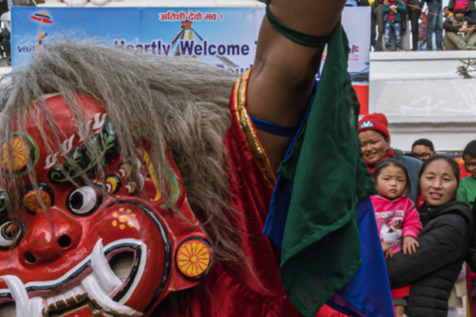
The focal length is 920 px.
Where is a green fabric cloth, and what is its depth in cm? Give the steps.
Location: (324, 191)
Edges: (311, 316), (340, 25)
Size in the image = sqrt((340 - 311)^2 + (316 - 25)^2) = 292 px
True size ≈ 52.9 cm
Depth = focal length * true size / size in the image = 920 * 52.9 / 292 = 166.7 cm
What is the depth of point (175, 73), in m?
2.01
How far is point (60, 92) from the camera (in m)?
1.90
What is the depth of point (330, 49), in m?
1.63
